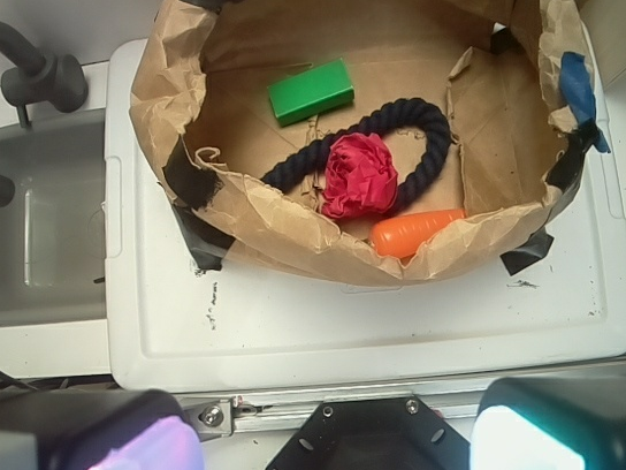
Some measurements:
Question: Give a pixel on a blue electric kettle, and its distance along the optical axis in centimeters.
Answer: Not in this picture.

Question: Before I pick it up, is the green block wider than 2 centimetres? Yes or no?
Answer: Yes.

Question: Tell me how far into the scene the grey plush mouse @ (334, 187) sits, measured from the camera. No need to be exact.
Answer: Not in view.

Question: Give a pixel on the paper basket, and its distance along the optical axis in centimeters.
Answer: (317, 245), 16 centimetres

